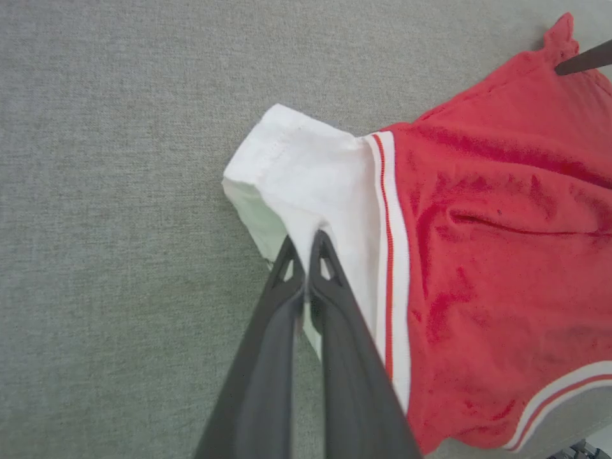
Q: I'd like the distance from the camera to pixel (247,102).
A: 162 mm or so.
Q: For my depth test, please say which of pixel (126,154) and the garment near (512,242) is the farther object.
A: The garment near (512,242).
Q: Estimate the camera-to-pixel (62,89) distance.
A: 137 mm from the camera.
